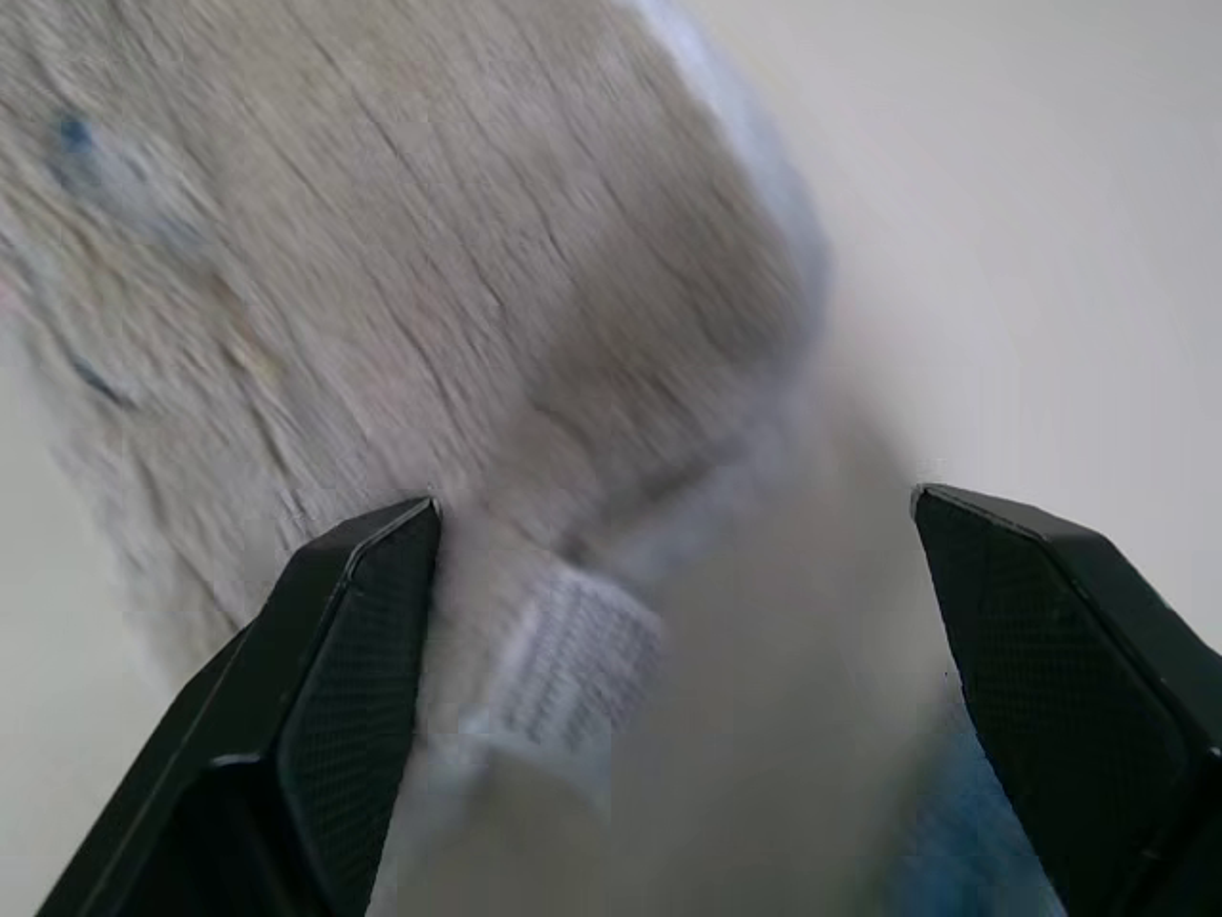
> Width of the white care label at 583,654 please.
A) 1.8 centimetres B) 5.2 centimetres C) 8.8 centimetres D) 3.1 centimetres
A
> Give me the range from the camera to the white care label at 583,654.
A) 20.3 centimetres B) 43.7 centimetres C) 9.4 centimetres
C
